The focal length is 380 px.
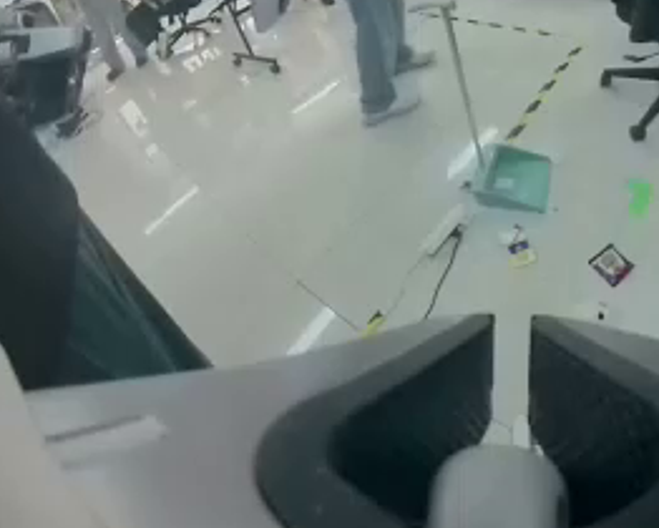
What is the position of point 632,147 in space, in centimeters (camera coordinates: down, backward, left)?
(-37.1, -101.9, -105.7)

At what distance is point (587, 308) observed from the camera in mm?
877

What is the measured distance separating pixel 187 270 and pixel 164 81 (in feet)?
7.485

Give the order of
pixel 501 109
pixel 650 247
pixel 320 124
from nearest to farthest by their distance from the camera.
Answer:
pixel 650 247
pixel 501 109
pixel 320 124

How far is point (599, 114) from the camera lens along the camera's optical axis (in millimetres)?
1158

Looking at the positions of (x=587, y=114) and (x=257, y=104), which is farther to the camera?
(x=257, y=104)

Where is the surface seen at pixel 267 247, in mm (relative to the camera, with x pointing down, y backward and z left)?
(-57, -1558, 229)

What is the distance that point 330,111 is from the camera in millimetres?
1936

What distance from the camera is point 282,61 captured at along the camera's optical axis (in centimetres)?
255.5

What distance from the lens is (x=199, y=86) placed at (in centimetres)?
280.2

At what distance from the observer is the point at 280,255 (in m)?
1.505

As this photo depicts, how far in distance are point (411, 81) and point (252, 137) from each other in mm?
888

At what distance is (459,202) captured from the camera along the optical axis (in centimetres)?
126.7

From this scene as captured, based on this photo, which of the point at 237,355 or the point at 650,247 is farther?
the point at 237,355

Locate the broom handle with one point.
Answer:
(496, 511)

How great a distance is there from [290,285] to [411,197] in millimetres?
517

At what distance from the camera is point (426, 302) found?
3.724 feet

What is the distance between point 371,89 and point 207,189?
92.1cm
